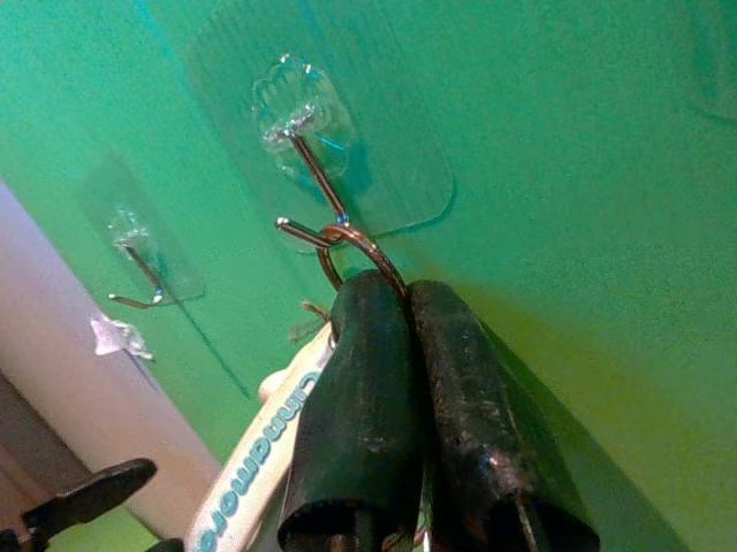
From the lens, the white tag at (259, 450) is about 4.1 inches away.
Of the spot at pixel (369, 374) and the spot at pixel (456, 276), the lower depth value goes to the spot at pixel (369, 374).
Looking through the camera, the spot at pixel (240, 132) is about 4.5 inches away.
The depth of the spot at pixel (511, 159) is 3.3 inches.
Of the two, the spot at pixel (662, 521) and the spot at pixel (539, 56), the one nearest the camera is the spot at pixel (539, 56).
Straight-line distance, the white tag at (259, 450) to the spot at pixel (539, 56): 3.8 inches.
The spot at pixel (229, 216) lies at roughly 5.5 inches from the camera.
